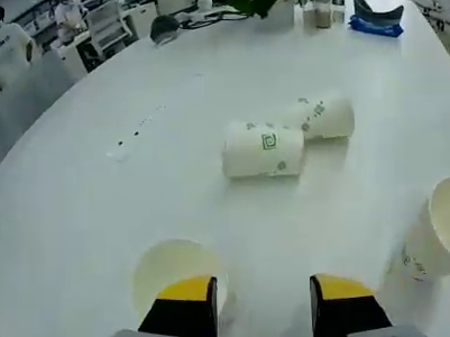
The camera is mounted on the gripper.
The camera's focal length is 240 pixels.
[INFO] width across the paper cup at (257, 149): 5 centimeters
